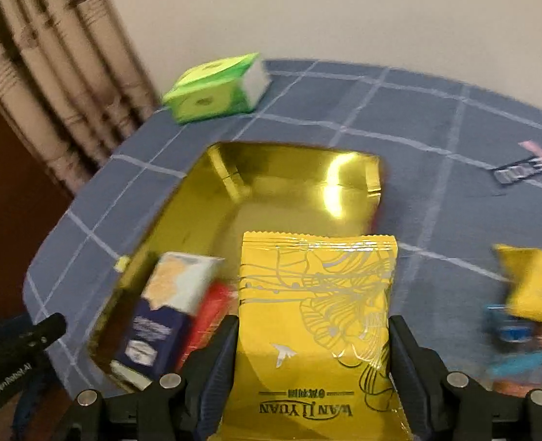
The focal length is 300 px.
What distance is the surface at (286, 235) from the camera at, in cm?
~13.9 cm.
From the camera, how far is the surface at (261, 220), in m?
~0.281 m.
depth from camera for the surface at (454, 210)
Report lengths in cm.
~22.8 cm.
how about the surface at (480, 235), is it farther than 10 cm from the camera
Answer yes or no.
Yes.
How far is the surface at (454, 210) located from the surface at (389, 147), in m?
~0.102 m.
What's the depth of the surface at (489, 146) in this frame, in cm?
~26.0 cm.
